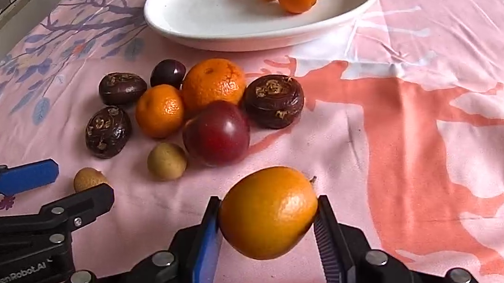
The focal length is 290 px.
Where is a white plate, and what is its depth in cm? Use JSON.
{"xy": [190, 6], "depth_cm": 30.3}
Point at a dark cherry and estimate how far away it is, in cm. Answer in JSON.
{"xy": [169, 72], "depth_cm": 20.5}
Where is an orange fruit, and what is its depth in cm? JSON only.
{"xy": [268, 211], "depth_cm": 9.9}
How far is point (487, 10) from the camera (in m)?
0.253
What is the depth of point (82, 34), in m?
0.333
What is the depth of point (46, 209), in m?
0.102
